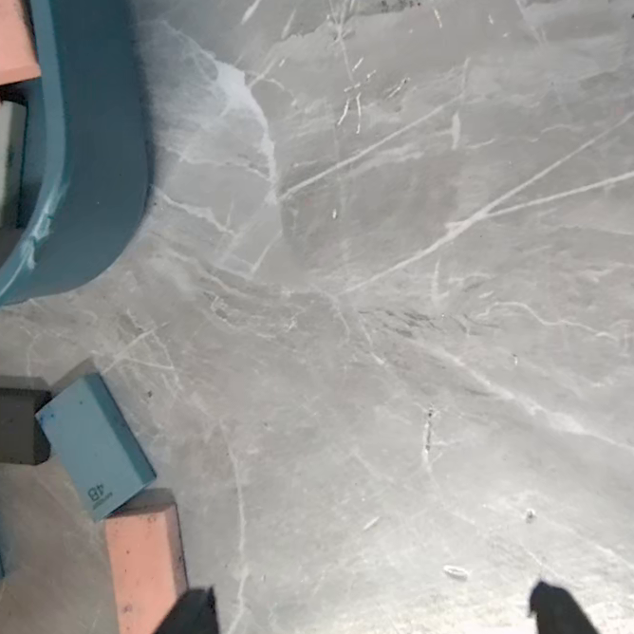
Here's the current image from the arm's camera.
Judging by the image, how wide do you think the grey-blue eraser @ (102, 457) is? Measure in cm. Round it.

Around 3cm.

Can you estimate how long the grey-blue eraser @ (102, 457) is? Measure in cm. Round it.

Around 4cm.

